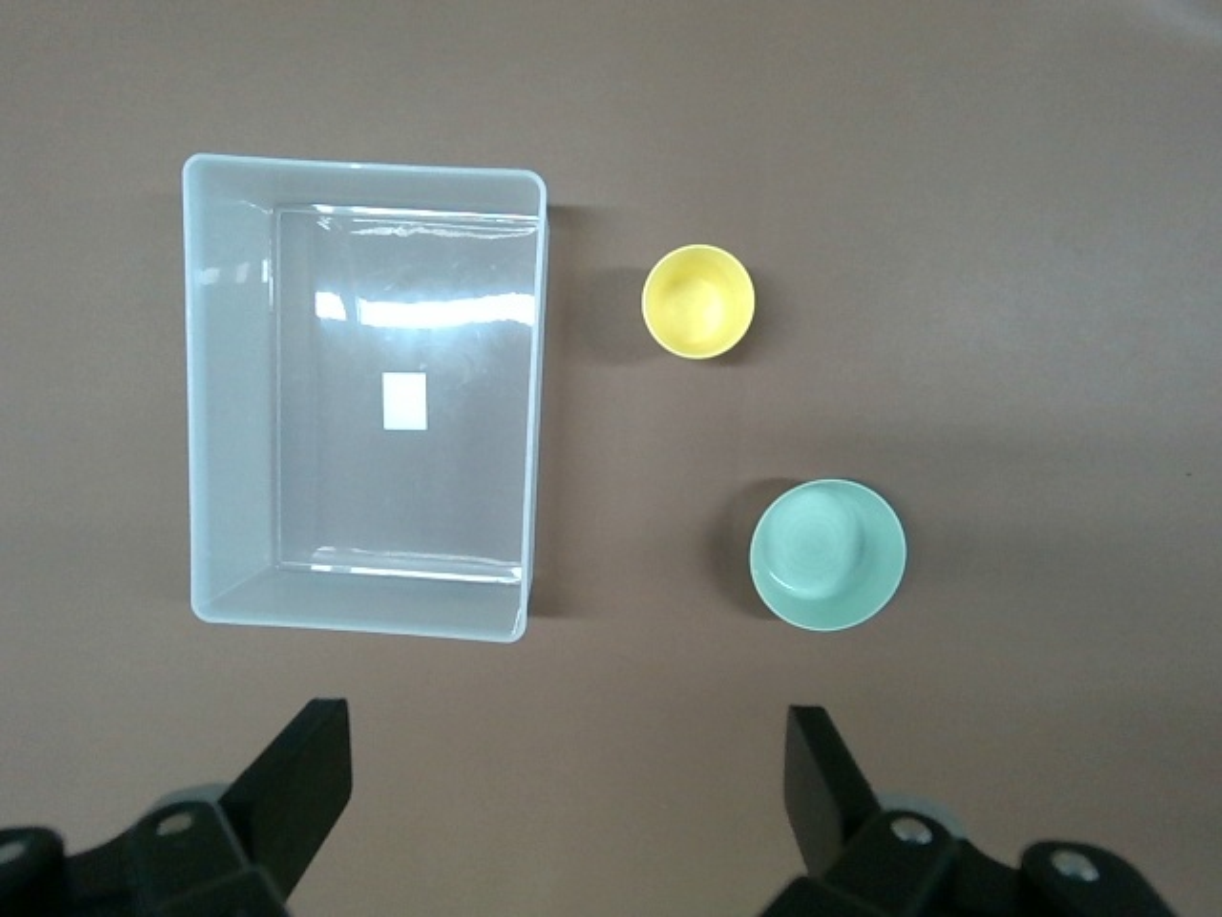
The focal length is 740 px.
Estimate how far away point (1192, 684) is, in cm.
61.8
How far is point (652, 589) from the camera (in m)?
0.62
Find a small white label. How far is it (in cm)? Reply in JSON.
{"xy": [405, 392], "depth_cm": 60.1}
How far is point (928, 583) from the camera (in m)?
0.61
